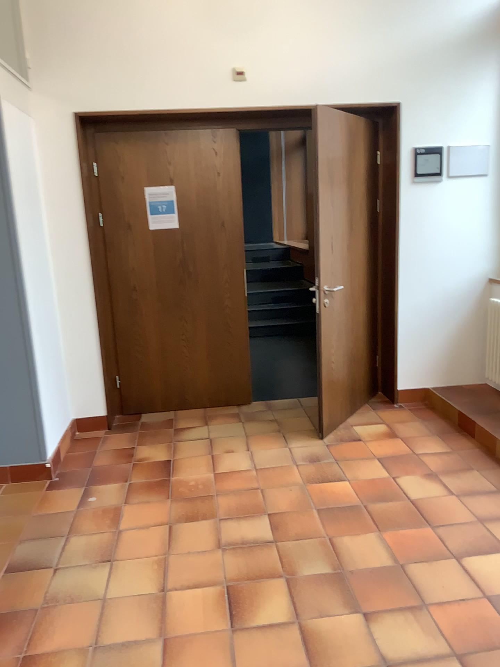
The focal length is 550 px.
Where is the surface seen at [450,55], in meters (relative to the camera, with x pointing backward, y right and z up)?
(-3.83, 1.40, 1.88)

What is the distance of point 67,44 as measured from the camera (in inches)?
139

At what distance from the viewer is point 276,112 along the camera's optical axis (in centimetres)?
379

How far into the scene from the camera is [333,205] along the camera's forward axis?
3.56 m

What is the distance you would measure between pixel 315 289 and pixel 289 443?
1033mm

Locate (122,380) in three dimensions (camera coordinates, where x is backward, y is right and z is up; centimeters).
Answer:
(-427, -98, -42)

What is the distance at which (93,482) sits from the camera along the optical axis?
3207 mm

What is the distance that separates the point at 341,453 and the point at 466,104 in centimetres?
260

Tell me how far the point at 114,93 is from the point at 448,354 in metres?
3.05

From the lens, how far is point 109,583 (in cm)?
232

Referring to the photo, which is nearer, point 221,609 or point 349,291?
point 221,609

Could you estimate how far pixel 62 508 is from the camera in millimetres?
2930

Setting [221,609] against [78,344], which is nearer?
[221,609]

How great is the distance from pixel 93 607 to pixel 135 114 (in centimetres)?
292

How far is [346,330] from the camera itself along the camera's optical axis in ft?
13.0

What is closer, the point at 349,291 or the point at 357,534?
the point at 357,534

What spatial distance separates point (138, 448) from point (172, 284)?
4.08 feet

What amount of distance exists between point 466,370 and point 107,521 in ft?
9.55

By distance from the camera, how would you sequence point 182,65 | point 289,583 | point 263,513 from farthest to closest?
point 182,65, point 263,513, point 289,583

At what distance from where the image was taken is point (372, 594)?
2.19 meters

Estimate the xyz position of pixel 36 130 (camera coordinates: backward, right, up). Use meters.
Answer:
(-3.61, -1.39, 1.28)

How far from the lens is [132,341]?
4223 mm

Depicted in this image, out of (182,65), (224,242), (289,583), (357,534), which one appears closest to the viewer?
(289,583)
